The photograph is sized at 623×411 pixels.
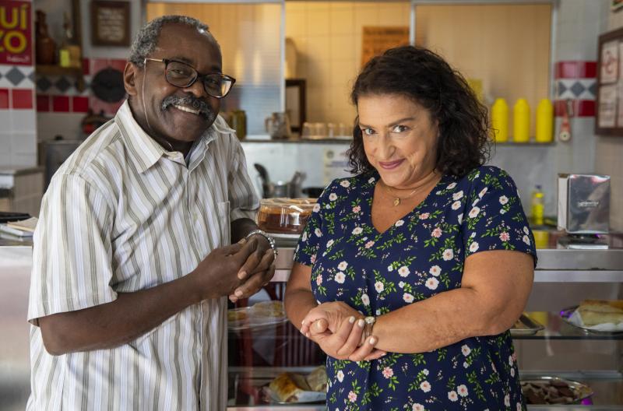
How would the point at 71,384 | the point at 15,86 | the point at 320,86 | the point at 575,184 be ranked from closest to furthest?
the point at 71,384
the point at 575,184
the point at 15,86
the point at 320,86

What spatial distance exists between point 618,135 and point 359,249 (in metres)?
3.55

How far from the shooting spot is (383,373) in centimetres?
164

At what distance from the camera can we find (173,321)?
168 cm

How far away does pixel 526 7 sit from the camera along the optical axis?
5449mm

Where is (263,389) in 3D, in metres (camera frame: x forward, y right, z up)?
(2.28, -0.15, -0.58)

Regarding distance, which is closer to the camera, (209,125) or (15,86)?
(209,125)

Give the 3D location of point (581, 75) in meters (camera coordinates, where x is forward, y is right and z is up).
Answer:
(5.26, 1.97, 0.95)

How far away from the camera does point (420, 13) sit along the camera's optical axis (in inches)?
216

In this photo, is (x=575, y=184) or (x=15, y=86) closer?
(x=575, y=184)

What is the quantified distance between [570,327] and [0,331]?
1783 mm

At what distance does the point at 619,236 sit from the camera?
7.66 feet

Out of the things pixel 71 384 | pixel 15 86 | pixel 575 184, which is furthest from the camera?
pixel 15 86

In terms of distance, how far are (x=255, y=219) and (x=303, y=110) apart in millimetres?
3734

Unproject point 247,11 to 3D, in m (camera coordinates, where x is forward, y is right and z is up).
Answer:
(5.43, -0.48, 1.47)

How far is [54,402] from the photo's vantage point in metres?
1.61

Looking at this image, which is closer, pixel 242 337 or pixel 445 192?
pixel 445 192

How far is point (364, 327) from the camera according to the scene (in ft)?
5.17

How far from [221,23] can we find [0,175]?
6.63 ft

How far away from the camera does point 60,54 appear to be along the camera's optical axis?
16.9ft

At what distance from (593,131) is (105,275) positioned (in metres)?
4.55

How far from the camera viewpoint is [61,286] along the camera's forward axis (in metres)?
1.49

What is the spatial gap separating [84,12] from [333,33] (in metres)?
2.03
